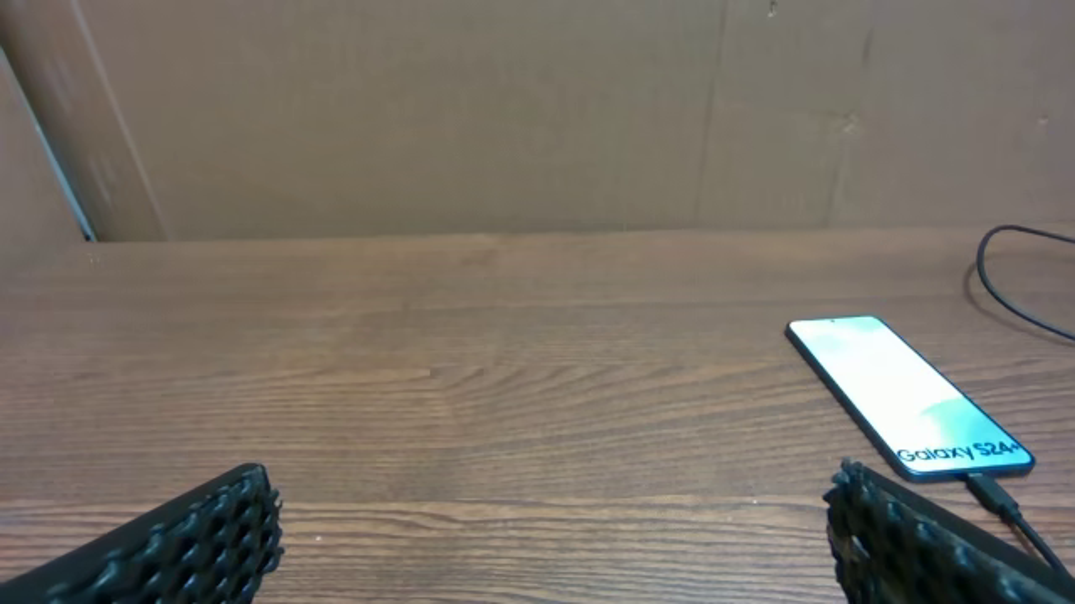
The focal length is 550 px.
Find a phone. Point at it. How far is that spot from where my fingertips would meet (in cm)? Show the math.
Where the fingertips would meet: pixel (533, 496), depth ~ 9.5 cm
Phone: pixel (934, 435), depth ~ 32.0 cm
Forward = object depth - fingertip depth = 32.0 - 9.5 = 22.5 cm
Right of the fingertips ~ 23.5 cm
Down from the fingertips ~ 4.5 cm
Total distance = sqrt(forward**2 + right**2 + down**2) = sqrt(22.5**2 + 23.5**2 + 4.5**2) = 32.8 cm
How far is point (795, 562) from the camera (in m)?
0.262
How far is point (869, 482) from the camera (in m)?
0.085
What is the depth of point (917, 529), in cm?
7.3
